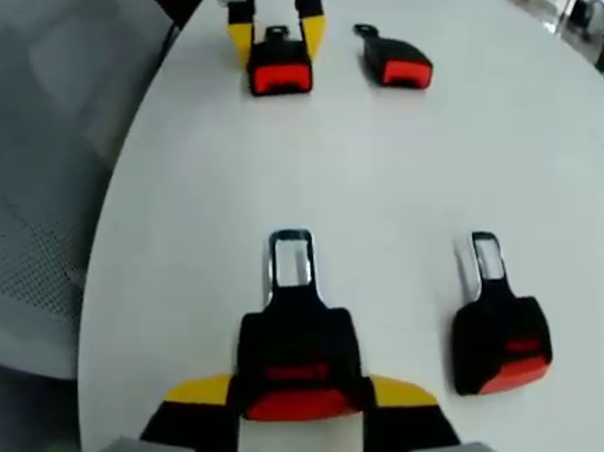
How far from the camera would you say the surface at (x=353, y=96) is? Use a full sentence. The distance between the lens and the surface at (x=353, y=96) is 22.9 cm.
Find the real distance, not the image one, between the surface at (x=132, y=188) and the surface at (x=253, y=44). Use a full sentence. A string stretched from the surface at (x=132, y=188) to the surface at (x=253, y=44) would measure 16.8 cm.
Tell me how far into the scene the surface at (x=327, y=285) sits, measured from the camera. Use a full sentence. The estimated depth of the surface at (x=327, y=285) from the camera is 14.7 cm.
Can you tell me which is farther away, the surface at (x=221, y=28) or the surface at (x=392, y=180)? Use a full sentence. Between the surface at (x=221, y=28) and the surface at (x=392, y=180), the greater distance from the camera belongs to the surface at (x=221, y=28).
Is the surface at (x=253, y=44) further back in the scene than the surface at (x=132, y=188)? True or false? true
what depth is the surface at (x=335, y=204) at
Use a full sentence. The camera is separated from the surface at (x=335, y=204) by 17.2 cm.
